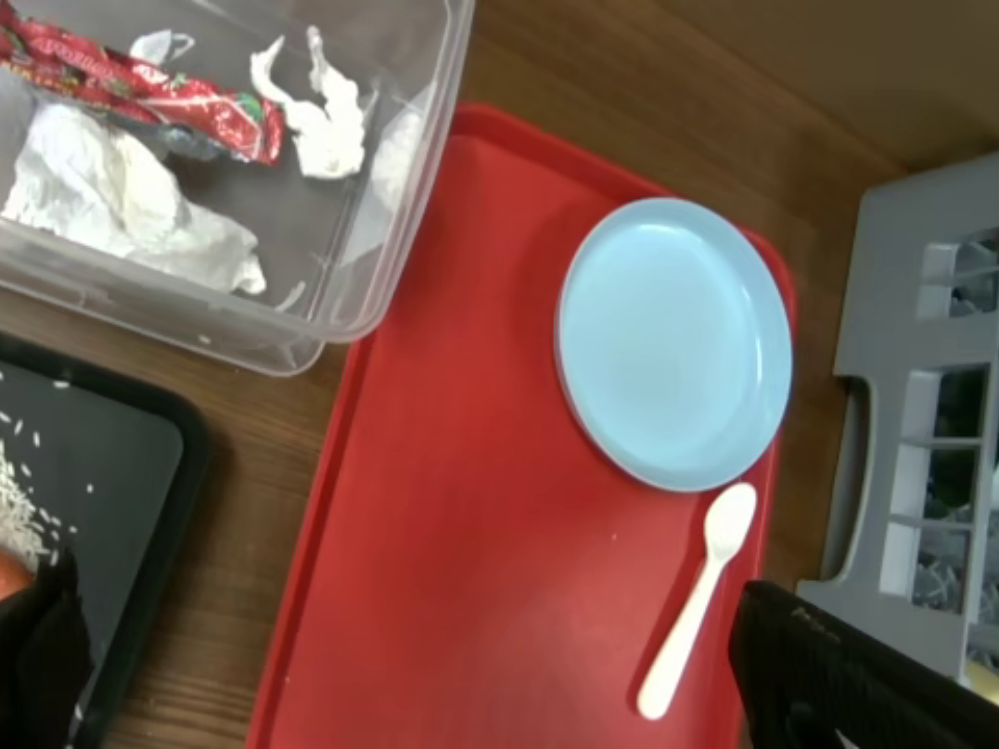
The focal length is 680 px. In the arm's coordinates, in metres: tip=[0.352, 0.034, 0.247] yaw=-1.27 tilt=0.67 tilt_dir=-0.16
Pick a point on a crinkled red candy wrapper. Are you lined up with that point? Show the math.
Crinkled red candy wrapper: pixel (127, 84)
Where the gripper would land if it went straight down: (230, 508)
Error right in the image ≈ -0.058 m
Error up in the image ≈ 0.193 m
Image right, in the arm's axes = (cos(yaw), sin(yaw)) = (cos(-1.27), sin(-1.27)) = (0.296, -0.955)
Image up, in the arm's axes = (-sin(yaw), cos(yaw)) = (0.955, 0.296)
Move = error right × image right + error up × image up = -0.058 × (0.296, -0.955) + 0.193 × (0.955, 0.296) = (0.167, 0.113) m
Goal = tip + move = (0.352, 0.034) + (0.167, 0.113) = (0.519, 0.147) m
Length of the move = √(0.167² + 0.113²) = 0.202 m
Lined up (within 0.02 m)? 0.202 ≥ 0.02, so no
